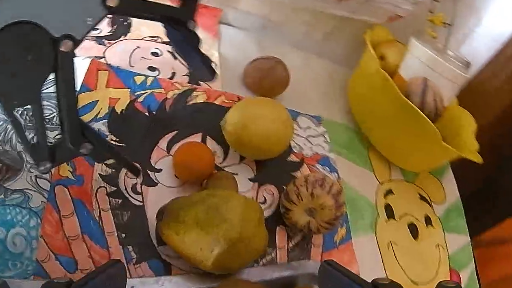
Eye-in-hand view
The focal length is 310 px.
[request] Is the plain yellow fruit at pixel <258, 126> under 30mm wide? Return a boolean.
[reply] false
[request] Please say whether the yellow bowl at pixel <418, 145> appears left or right of the plain yellow fruit at pixel <258, 126> in the photo.
[reply] right
